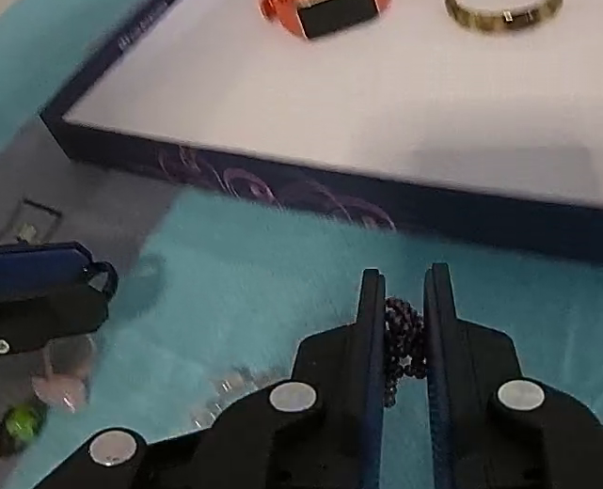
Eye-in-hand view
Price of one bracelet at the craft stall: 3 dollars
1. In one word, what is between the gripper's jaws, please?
Beads
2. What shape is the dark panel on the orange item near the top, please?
Roughly rectangular
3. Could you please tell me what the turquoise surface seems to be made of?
It seems to be made of fabric.
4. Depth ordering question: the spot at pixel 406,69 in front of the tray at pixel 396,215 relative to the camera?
no
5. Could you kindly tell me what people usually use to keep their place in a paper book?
A bookmark
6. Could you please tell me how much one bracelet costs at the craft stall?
One bracelet costs 3 dollars.
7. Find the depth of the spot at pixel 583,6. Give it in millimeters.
around 228 mm
